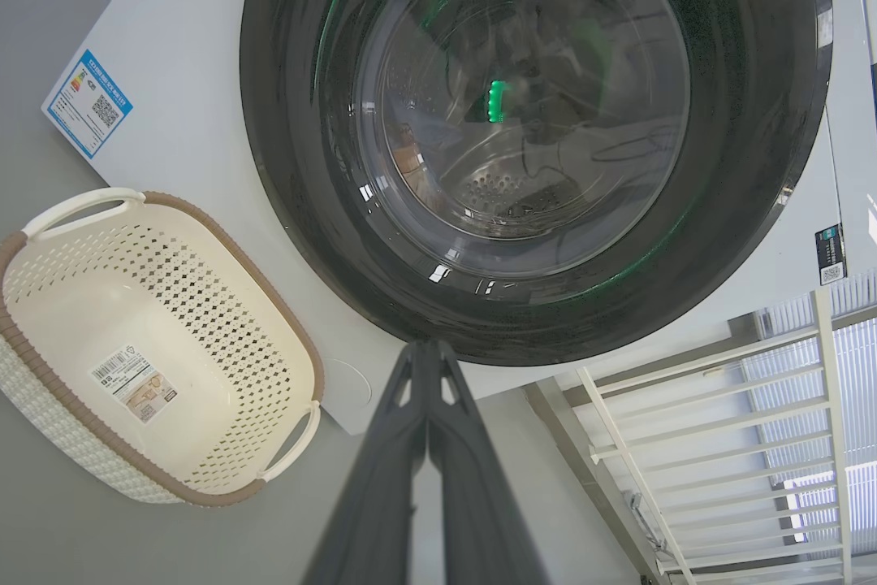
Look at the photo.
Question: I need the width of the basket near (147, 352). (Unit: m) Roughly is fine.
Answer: 0.28 metres.

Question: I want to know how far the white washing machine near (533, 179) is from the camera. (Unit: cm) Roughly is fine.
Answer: 38 centimetres.

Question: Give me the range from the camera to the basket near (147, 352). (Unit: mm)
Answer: 436 millimetres.

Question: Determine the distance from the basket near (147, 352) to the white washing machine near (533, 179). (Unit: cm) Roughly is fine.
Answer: 45 centimetres.

